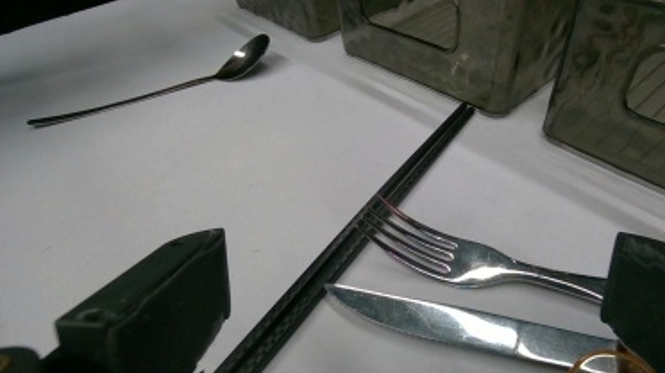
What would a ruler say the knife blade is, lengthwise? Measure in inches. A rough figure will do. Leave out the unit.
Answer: 4
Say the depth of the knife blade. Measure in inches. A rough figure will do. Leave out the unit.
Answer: 6
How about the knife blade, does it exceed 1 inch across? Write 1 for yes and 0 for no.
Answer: 0
